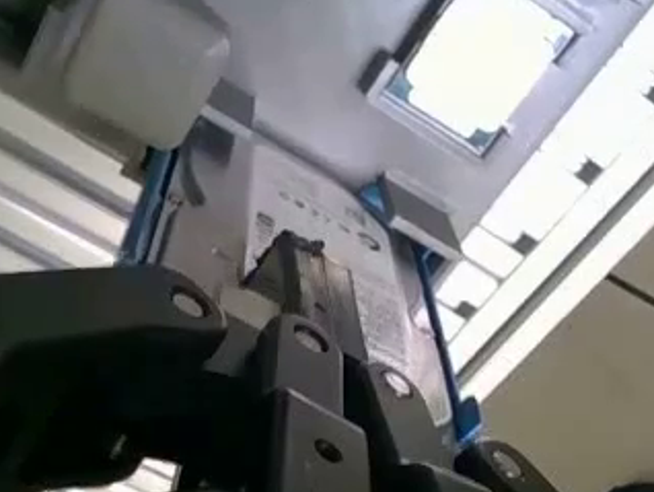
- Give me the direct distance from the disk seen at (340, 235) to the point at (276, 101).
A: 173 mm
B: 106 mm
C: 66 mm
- C: 66 mm
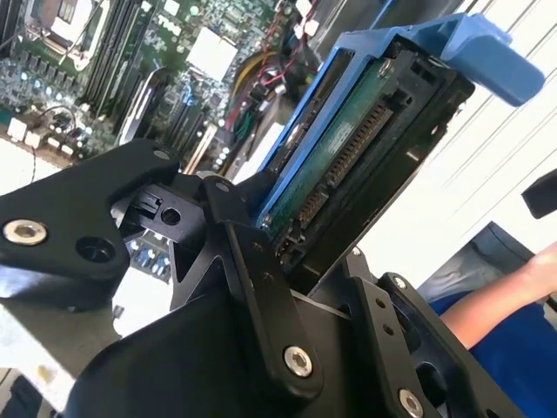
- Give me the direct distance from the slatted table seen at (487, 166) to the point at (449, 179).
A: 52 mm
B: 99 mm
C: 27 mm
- A: 52 mm
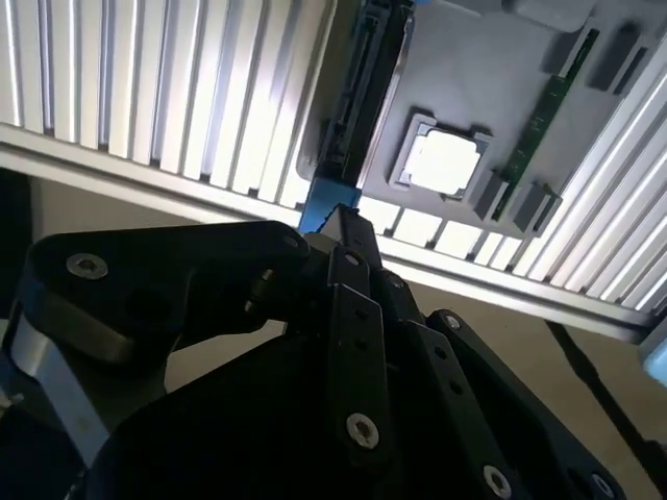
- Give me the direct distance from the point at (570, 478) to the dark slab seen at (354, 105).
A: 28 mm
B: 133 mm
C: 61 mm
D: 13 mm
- B: 133 mm
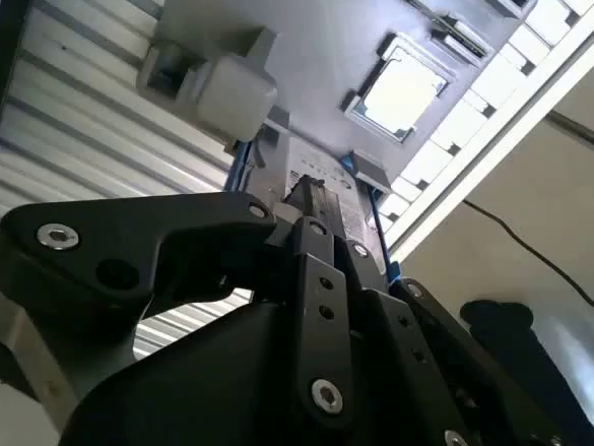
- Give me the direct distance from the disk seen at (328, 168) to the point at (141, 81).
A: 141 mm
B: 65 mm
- A: 141 mm
